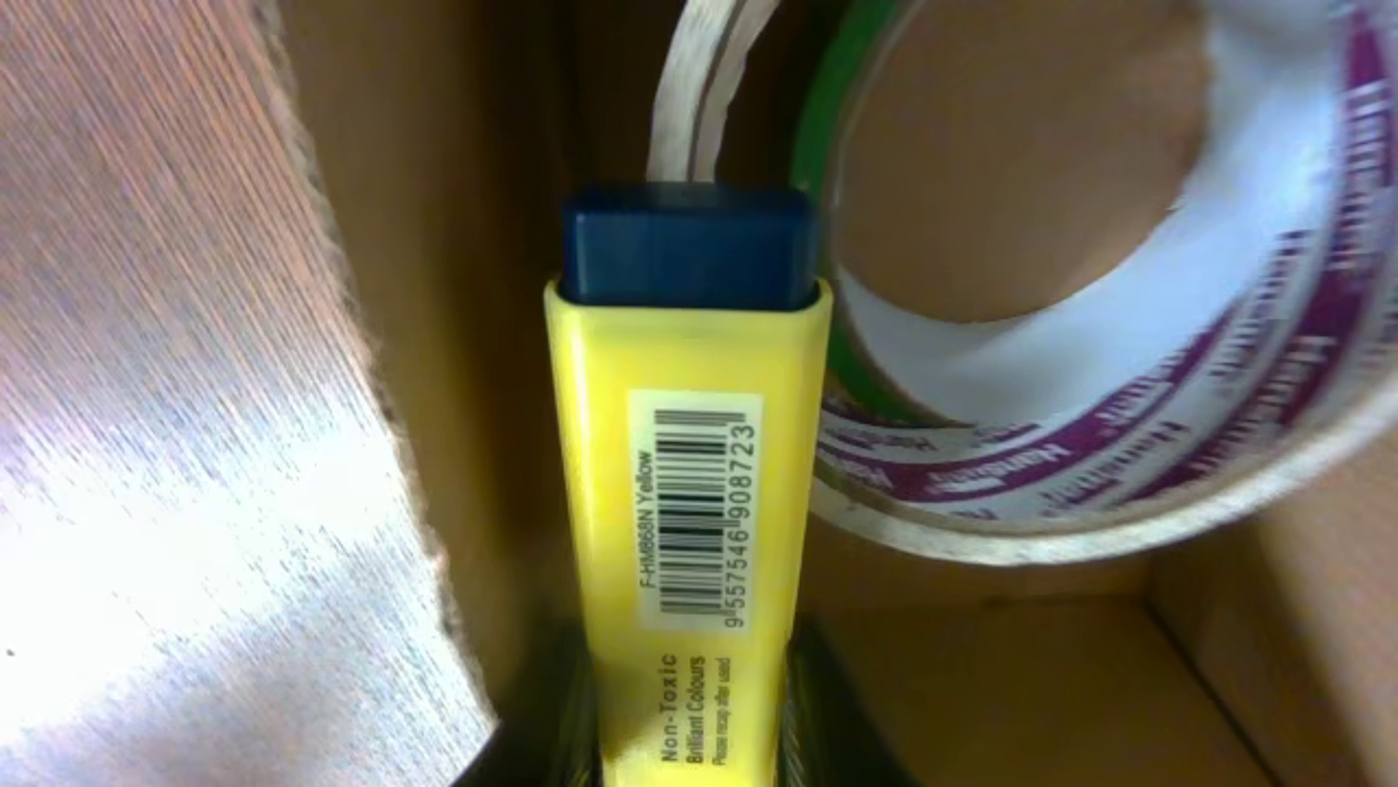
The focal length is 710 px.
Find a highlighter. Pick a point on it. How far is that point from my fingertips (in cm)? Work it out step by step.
Where the fingertips would meet: at (691, 651), depth ≈ 9.5 cm
Highlighter: at (686, 302), depth ≈ 6.2 cm
Forward = object depth - fingertip depth = 6.2 - 9.5 = -3.3 cm
Right of the fingertips ≈ 0.0 cm
Down from the fingertips ≈ -4.3 cm
Straight-line distance = √(forward² + right² + down²) = √((-3.3)² + 0.0² + (-4.3)²) = 5.4 cm
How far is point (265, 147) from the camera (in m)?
0.145
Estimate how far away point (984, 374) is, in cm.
14.9
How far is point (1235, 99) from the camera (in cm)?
13.1
